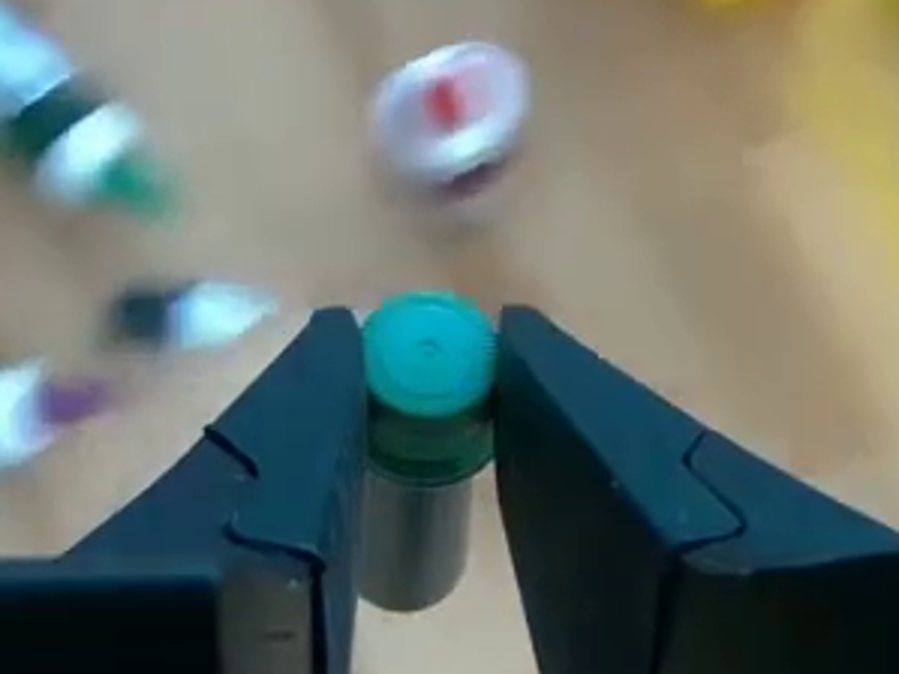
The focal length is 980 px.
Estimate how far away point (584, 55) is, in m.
0.323
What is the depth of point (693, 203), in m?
0.310
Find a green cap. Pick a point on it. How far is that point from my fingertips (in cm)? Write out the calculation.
Where the fingertips would meet: at (444, 361), depth ≈ 10.9 cm
Green cap: at (428, 332), depth ≈ 10.2 cm
Ahead = object depth - fingertip depth = 10.2 - 10.9 = -0.7 cm
Right of the fingertips ≈ -0.2 cm
Down from the fingertips ≈ -0.4 cm
Distance = sqrt(ahead^2 + right^2 + down^2) = sqrt((-0.7)^2 + (-0.2)^2 + (-0.4)^2) = 0.8 cm
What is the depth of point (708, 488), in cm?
6.7
